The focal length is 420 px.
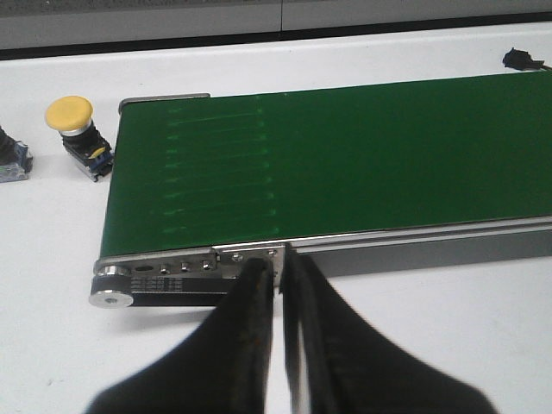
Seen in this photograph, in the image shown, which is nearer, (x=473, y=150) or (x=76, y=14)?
(x=473, y=150)

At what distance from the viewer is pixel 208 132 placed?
14.01 inches

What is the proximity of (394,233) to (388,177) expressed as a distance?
4.7 cm

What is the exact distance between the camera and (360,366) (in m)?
0.066

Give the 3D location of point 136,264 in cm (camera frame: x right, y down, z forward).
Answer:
(-9.5, 5.2, 28.9)

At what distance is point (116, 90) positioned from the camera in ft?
1.589

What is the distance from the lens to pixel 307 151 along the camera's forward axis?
1.129 feet

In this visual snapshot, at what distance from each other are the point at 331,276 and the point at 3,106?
0.402 m

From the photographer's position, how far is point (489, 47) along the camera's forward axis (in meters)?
0.528

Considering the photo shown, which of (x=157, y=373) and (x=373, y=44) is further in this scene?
(x=373, y=44)

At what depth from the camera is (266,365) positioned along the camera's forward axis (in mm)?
108

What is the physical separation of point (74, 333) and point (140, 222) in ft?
0.348

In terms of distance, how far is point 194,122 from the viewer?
36.3 cm

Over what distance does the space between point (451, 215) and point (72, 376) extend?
29.9 cm

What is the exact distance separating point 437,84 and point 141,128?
10.47 inches

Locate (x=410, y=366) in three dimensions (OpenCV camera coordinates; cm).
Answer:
(2.1, 2.8, 6.6)

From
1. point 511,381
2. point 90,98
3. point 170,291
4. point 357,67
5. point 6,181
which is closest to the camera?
point 170,291

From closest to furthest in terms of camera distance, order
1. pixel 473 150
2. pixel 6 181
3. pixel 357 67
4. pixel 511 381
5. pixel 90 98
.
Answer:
pixel 511 381
pixel 473 150
pixel 6 181
pixel 90 98
pixel 357 67

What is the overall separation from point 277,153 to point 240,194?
0.050 metres

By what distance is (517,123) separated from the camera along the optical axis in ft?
1.176

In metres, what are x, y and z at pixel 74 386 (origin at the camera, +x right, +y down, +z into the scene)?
(-0.145, 0.142, 0.305)

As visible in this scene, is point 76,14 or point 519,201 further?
point 76,14

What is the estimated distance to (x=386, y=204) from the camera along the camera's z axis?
12.33 inches
